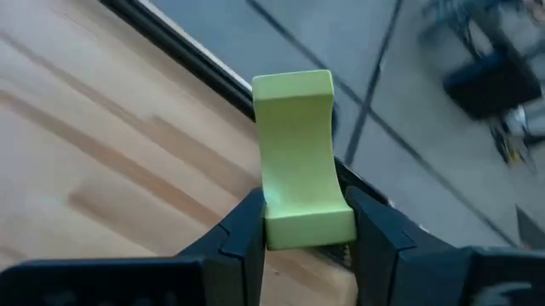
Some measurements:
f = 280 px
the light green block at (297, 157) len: 62 millimetres
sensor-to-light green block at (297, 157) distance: 107 millimetres
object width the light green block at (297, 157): 28 millimetres
